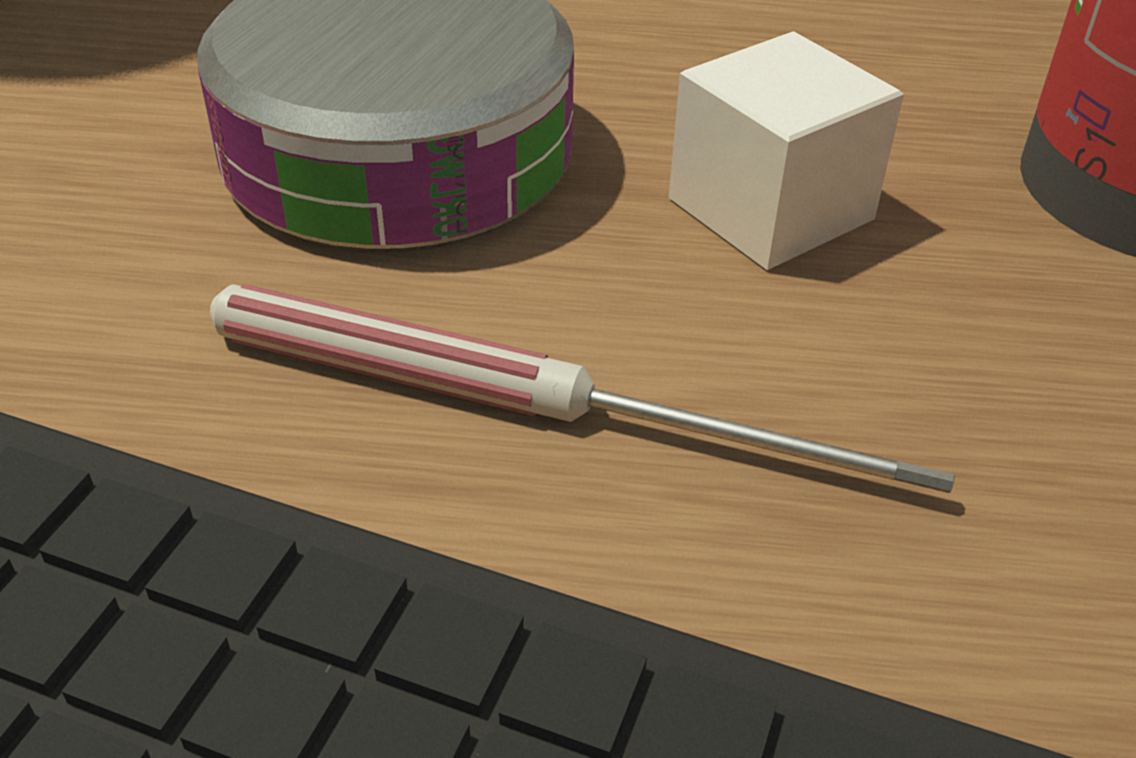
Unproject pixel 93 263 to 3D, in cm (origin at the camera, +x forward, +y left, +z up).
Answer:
(26.1, 10.4, 2.5)

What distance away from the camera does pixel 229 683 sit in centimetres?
16.5

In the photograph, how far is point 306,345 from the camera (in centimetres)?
23.2

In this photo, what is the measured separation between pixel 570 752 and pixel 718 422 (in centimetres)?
7.6

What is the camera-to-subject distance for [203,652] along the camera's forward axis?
6.64 inches

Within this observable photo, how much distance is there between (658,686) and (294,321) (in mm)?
108

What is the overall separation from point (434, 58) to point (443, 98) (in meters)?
0.017

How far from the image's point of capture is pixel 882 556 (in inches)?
8.09

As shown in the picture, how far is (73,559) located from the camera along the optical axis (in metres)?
0.180

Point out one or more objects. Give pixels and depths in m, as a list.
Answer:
- screwdriver [492,373]: 0.224 m
- can [389,115]: 0.242 m

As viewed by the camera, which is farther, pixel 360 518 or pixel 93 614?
pixel 360 518

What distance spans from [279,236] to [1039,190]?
17.8cm

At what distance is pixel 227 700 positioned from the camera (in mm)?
163

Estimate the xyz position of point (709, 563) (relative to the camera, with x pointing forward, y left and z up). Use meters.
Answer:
(0.204, -0.024, -0.031)

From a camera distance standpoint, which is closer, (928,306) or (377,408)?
(377,408)

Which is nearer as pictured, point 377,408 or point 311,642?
point 311,642

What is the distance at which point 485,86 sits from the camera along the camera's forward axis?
0.824ft

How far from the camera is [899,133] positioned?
307mm
